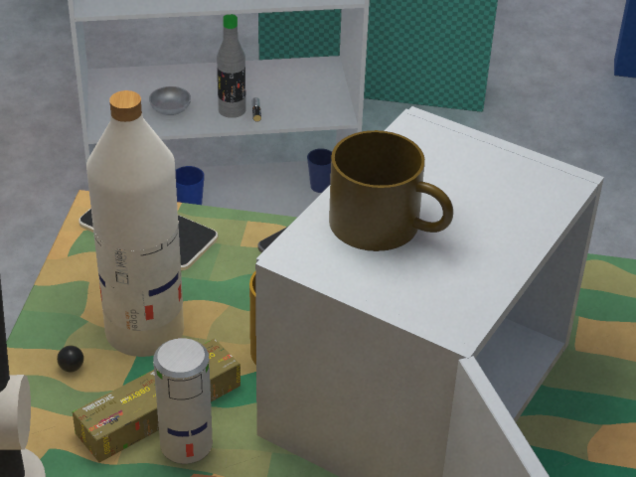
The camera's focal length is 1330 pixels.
| Euclidean distance the bottle at (x=135, y=232) to point (x=448, y=238) | 0.32 m |
| Euclidean distance the ball at (x=70, y=359) to the box at (x=138, y=406) | 0.11 m |
| Euclidean distance the can at (x=183, y=399) to point (x=430, y=257) | 0.27 m |
| Euclidean distance point (x=627, y=356) to point (x=406, y=462) | 0.34 m |
| Euclidean distance point (x=536, y=443) to point (x=352, y=302) | 0.32 m |
| the bottle at (x=135, y=232) depth from viewpoint | 1.33 m |
